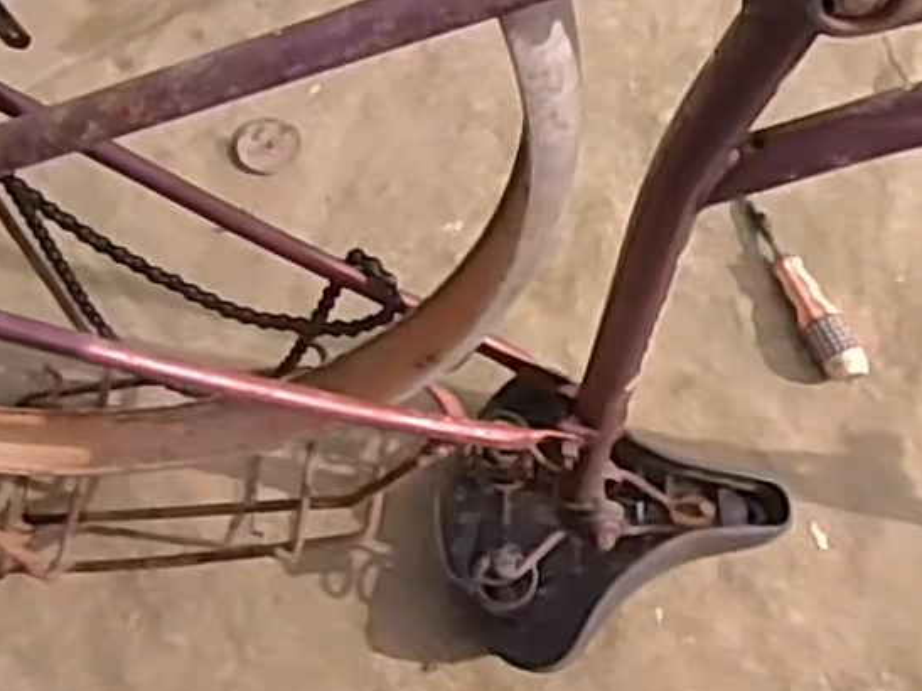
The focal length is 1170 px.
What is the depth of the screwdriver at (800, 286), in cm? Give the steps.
Opposite edges: (742, 208), (855, 381)
Actual size across the line of sight ~ 17.0 cm
Size in pixels = sqrt((855 - 742)**2 + (381 - 208)**2) = 207 px
Depth = focal length * actual size / size in pixels = 1170 * 17.0 / 207 = 96.1 cm
